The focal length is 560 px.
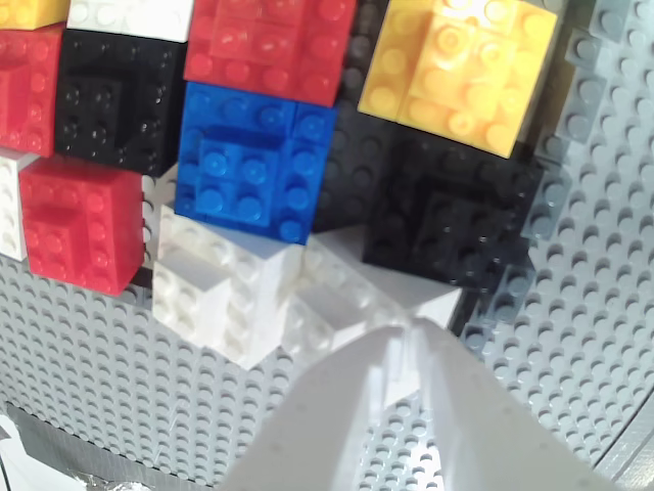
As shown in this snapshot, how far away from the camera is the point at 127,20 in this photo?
0.102 metres

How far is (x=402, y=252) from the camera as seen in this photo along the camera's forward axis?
0.384 ft

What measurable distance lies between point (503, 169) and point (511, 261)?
0.022 m

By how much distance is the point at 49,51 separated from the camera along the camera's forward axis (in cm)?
10.5

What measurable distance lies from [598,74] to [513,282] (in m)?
0.053

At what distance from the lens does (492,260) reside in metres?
0.116

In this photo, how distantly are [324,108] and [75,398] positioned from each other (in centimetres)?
16.5

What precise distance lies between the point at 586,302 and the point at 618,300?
1.1cm

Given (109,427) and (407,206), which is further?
(109,427)

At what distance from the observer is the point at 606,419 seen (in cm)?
16.1

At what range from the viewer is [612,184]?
0.125 metres

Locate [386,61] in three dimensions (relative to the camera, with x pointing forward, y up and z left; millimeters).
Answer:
(100, 30, -8)

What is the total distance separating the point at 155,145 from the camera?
4.47 inches

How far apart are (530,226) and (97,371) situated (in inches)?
6.14

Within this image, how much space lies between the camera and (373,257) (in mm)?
118

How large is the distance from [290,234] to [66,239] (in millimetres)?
56

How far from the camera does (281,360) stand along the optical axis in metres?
0.160

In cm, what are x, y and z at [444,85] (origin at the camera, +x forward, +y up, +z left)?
(9.8, 2.5, -1.8)

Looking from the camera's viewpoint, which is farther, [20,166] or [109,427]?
[109,427]

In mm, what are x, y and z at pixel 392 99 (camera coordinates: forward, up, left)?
(102, 23, -9)
